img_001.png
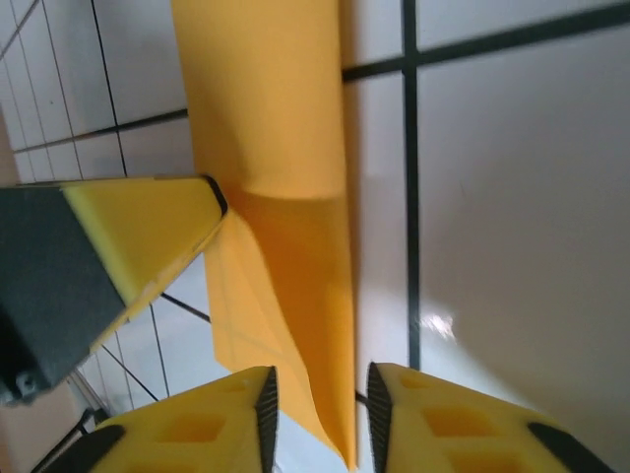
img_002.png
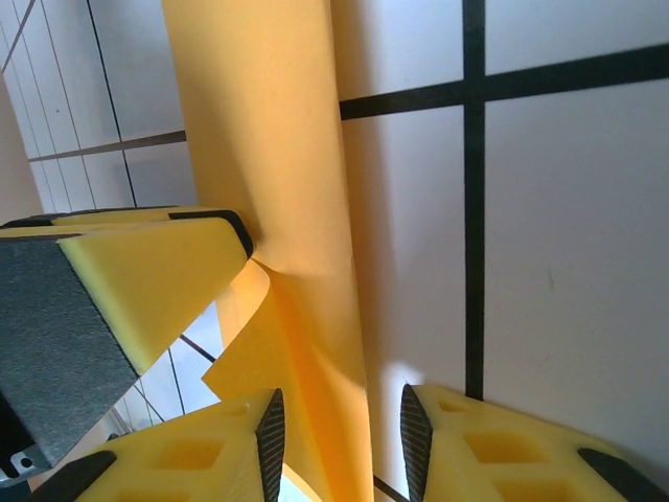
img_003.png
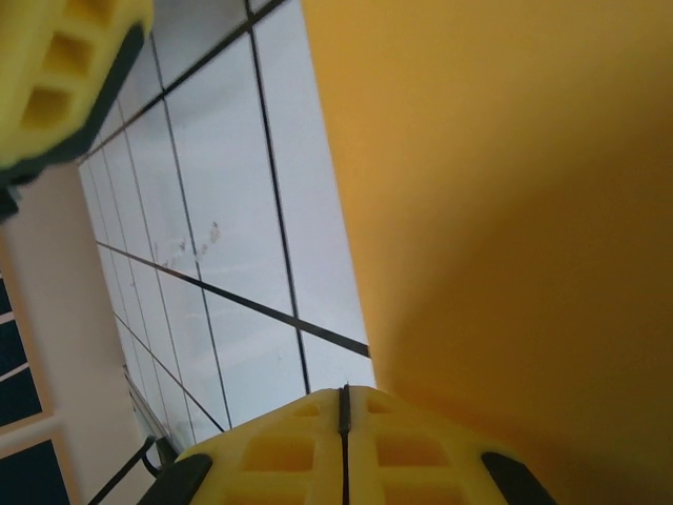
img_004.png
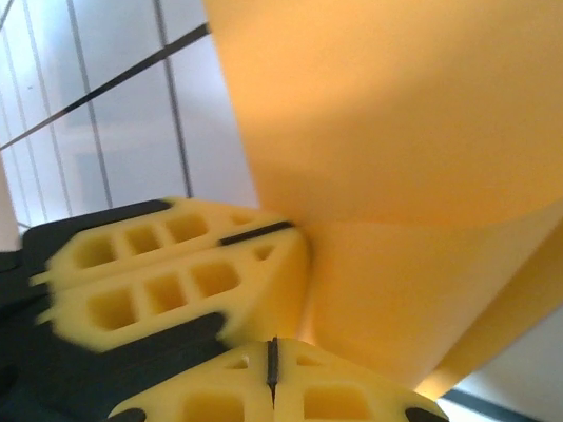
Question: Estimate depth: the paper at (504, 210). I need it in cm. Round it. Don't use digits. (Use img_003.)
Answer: eight centimetres

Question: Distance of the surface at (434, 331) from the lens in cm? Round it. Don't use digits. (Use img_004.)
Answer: nine centimetres

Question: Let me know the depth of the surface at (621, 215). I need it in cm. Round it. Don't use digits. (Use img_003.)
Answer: six centimetres

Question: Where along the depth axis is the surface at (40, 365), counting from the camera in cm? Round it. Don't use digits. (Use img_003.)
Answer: fifty-six centimetres

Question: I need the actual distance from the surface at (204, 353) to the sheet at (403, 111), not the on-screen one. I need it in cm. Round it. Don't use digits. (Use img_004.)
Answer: seven centimetres

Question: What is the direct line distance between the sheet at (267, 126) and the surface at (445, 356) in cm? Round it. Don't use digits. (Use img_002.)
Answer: seven centimetres

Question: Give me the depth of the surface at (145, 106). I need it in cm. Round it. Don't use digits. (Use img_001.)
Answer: twenty centimetres

